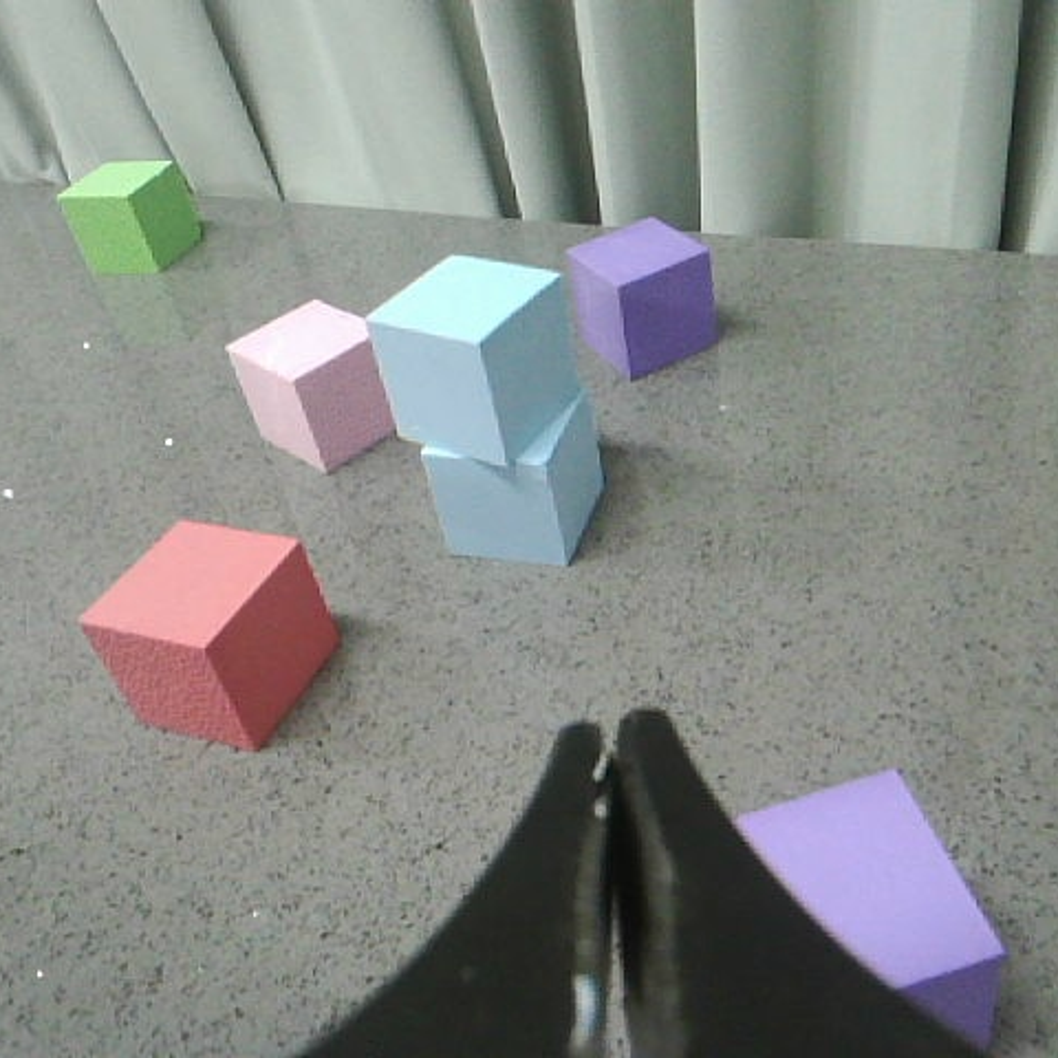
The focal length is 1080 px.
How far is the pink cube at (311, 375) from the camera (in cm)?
58.8
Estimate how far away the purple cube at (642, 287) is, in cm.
61.3
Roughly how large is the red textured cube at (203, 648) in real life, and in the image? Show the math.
Actual span: about 9.5 cm
Endpoints: (137, 715), (302, 550)
Apparent span = sqrt((302 - 137)^2 + (715 - 550)^2) = 233 px
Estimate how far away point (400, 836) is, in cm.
39.4
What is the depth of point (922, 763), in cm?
39.1
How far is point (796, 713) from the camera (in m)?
0.41
